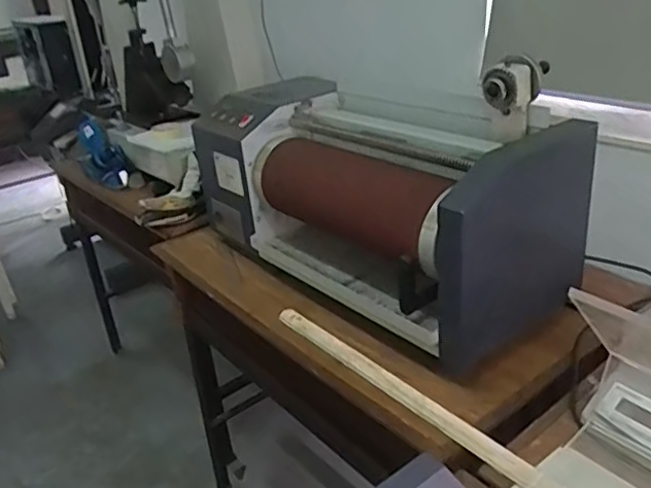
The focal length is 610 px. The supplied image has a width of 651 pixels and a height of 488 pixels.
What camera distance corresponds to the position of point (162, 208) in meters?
1.484

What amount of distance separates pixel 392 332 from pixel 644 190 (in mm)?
889

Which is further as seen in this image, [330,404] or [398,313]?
[330,404]

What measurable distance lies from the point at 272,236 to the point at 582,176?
1.996 feet

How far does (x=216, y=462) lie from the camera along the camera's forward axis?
172.0 cm

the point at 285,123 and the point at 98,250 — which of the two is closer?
the point at 285,123

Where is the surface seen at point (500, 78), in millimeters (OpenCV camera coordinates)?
(251, -237, 879)

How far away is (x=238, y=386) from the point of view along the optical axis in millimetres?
1753

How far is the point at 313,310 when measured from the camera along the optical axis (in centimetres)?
113.1

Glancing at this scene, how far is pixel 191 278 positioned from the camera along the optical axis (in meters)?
1.307

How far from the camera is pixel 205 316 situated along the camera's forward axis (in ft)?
5.261

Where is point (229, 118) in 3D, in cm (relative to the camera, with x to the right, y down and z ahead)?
(-21.1, -27.4, 134.2)

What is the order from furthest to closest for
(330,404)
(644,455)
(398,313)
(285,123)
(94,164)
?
(94,164), (330,404), (285,123), (398,313), (644,455)

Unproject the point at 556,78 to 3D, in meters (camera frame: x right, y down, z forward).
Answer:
(0.588, -0.420, 1.557)

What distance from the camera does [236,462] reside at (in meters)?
1.795

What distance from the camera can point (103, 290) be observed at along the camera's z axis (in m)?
2.436

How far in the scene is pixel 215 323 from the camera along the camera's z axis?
5.323ft

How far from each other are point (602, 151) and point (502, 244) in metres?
0.765

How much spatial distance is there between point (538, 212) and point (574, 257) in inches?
5.20

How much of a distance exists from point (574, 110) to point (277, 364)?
1052mm

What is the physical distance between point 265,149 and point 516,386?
629mm

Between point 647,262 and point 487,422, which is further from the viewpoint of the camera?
point 647,262

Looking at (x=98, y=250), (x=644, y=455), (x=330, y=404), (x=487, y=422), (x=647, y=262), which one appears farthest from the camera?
(x=98, y=250)
